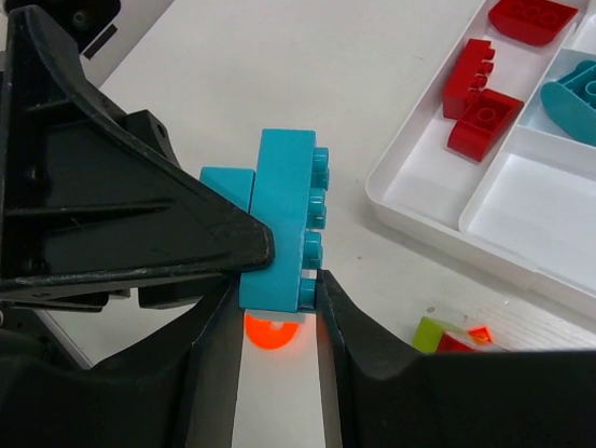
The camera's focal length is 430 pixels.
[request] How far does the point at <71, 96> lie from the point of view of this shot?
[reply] 13.7 centimetres
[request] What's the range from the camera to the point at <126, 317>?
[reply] 40.9 centimetres
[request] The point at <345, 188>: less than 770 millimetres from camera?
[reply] yes
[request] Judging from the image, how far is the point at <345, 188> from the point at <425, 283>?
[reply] 11.3 centimetres
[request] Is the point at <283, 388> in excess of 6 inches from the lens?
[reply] yes
